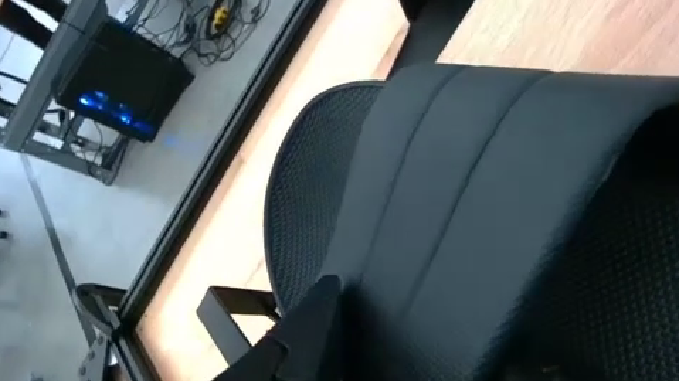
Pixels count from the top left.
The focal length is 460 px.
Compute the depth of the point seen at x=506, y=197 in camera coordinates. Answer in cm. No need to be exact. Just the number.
8

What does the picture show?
It shows a tilted close-up of a black chair in an indoor space with wood-toned surfaces and some equipment in the background.

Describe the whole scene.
A black padded chair with mesh parts fills much of the tilted view, in front of light wood-toned surfaces. At the upper left, a dark box with blue lights sits by a grey metal frame, with tangled cables nearby. The floor there is pale grey.

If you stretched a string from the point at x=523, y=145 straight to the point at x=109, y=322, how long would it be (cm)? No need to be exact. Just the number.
50

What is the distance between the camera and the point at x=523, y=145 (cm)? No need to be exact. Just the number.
8

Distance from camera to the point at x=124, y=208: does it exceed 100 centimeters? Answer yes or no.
Yes

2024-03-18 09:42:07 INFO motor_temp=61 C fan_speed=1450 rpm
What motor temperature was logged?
The logged motor temperature was 61 C.

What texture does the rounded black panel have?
It has a fine mesh-like texture.

